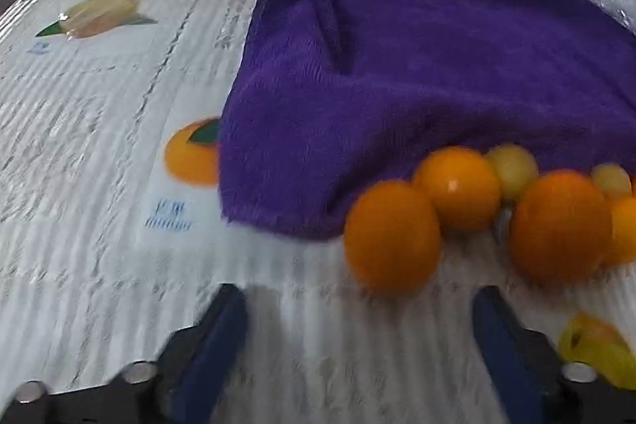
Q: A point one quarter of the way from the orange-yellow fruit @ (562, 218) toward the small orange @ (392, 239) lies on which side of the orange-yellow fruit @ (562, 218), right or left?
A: left
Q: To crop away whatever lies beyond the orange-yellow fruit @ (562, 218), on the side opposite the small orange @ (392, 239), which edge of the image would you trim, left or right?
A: right
